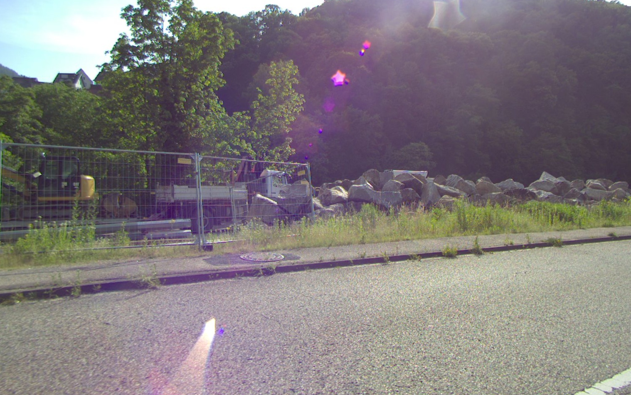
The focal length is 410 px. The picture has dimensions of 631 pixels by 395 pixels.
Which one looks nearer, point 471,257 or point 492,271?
point 492,271

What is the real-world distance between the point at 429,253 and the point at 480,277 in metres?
1.84

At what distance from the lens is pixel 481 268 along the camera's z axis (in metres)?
7.31

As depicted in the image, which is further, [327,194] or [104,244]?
[327,194]

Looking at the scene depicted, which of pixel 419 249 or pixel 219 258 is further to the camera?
pixel 419 249

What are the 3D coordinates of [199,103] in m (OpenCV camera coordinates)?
(-7.36, -5.76, 25.37)

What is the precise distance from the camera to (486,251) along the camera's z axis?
9.20m

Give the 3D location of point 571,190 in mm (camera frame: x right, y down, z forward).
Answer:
(12529, -365, 20973)

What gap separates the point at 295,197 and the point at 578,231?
8730mm

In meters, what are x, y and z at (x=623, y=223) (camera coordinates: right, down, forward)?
(11.04, 0.89, 15.51)

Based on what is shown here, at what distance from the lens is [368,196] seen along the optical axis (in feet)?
45.6

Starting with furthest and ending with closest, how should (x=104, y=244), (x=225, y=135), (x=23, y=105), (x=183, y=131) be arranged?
(x=23, y=105), (x=225, y=135), (x=183, y=131), (x=104, y=244)

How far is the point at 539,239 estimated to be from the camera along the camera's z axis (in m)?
10.6

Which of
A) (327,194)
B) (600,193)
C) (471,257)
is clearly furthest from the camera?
(600,193)

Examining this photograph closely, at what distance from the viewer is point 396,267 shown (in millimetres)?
7200

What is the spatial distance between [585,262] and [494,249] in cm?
166

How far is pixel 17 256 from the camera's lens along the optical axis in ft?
21.1

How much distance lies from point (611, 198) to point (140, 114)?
2985cm

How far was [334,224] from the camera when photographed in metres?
10.6

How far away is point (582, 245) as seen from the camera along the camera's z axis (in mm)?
10532

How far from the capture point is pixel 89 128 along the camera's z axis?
26.1m

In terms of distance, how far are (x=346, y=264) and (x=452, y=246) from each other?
2768 millimetres

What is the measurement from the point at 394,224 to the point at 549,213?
6585mm
